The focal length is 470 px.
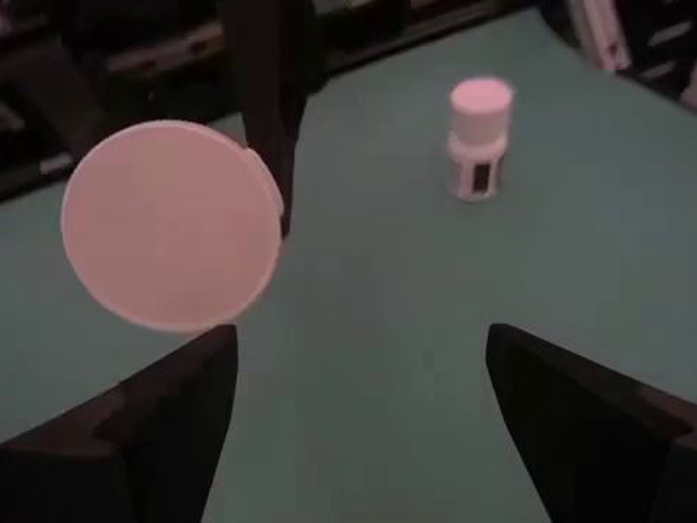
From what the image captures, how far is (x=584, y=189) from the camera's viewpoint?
0.977 ft

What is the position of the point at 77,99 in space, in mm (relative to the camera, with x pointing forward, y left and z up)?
(143, 86, 51)

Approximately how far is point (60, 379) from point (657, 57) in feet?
2.063

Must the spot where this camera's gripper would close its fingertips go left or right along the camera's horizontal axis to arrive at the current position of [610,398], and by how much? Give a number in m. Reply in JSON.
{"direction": "right", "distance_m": 0.035}

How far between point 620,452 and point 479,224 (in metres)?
0.234

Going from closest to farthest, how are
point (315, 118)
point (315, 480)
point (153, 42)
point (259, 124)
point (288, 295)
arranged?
point (259, 124), point (153, 42), point (315, 480), point (288, 295), point (315, 118)

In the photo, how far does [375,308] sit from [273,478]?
10.2 centimetres

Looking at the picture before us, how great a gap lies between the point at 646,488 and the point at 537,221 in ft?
0.794

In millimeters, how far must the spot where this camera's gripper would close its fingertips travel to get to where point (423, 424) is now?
131

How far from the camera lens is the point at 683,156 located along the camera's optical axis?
302 millimetres

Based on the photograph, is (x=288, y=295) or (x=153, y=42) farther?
(x=288, y=295)

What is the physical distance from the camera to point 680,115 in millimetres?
325

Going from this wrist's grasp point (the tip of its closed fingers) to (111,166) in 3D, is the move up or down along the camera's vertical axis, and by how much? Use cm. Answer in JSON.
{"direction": "up", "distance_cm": 3.9}

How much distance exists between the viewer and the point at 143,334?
0.276 metres

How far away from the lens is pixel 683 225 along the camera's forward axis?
272mm

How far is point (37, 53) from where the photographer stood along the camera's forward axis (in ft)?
0.457

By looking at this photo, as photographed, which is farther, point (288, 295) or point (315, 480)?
point (288, 295)

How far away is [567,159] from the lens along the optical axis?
316 millimetres

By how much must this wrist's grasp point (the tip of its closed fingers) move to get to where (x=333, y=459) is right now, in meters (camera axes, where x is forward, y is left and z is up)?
(0.109, 0.011, -0.073)

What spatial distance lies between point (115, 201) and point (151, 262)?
0.015 metres

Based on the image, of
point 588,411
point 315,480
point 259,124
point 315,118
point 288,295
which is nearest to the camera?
point 588,411

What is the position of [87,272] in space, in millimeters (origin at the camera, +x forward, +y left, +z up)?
(98, 56, -2)

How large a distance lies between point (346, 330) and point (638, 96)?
0.271 meters

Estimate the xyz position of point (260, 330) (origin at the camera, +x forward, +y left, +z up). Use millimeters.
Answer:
(266, 51, -39)

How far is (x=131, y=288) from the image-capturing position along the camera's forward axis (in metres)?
0.101

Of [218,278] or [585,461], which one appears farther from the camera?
[218,278]

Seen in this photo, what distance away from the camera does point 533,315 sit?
0.250 meters
